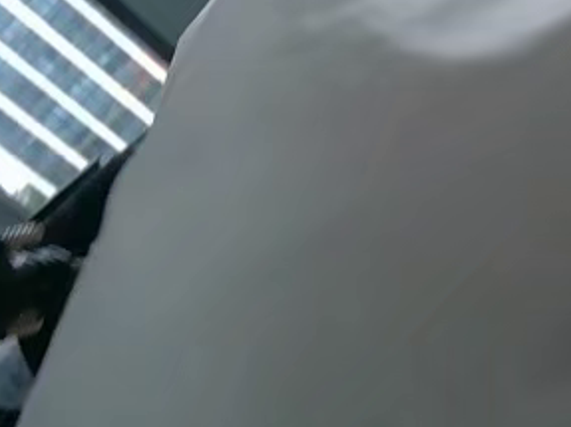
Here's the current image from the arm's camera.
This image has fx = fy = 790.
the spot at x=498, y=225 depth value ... 6 cm
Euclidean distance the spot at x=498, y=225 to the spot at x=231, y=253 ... 3 cm
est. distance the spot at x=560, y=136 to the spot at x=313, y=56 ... 3 cm
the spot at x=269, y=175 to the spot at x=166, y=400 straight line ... 2 cm
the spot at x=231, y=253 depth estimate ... 8 cm
